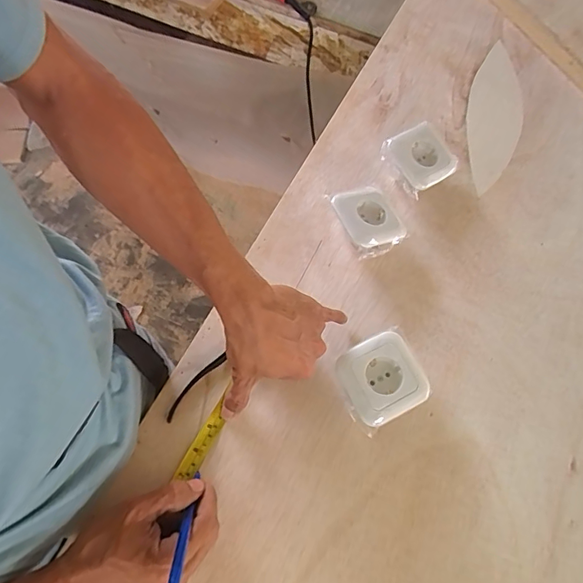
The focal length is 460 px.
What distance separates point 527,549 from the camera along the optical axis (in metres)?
0.427

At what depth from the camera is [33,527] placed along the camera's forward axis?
14.56 inches

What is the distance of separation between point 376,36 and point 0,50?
676 mm

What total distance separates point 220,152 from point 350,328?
104.8 centimetres

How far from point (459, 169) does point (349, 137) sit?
161 millimetres

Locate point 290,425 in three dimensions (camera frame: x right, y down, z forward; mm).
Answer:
(0, 139, 481)

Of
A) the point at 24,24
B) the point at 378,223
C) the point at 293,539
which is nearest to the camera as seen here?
the point at 24,24

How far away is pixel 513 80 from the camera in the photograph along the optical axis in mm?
670

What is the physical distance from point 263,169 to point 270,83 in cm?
41.2

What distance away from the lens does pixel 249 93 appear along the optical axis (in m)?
1.074

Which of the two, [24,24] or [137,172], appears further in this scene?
[137,172]

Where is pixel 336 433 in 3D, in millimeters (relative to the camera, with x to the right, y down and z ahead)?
(48, 147, 477)

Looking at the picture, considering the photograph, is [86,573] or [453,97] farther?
[453,97]

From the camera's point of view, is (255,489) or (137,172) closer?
(137,172)

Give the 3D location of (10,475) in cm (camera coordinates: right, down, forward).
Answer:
(-18.8, 12.4, 32.7)

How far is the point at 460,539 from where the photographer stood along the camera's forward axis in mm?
434

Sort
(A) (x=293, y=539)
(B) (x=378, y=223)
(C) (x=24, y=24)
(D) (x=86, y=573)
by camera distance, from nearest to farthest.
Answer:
(C) (x=24, y=24) → (D) (x=86, y=573) → (A) (x=293, y=539) → (B) (x=378, y=223)

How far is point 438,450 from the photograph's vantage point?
46.9cm

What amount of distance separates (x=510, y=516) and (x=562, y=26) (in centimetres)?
72.9

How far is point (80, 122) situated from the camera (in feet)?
1.159

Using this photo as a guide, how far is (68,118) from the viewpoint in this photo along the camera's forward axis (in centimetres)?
35.6

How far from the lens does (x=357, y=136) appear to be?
2.111 feet

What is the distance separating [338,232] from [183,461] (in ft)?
1.033
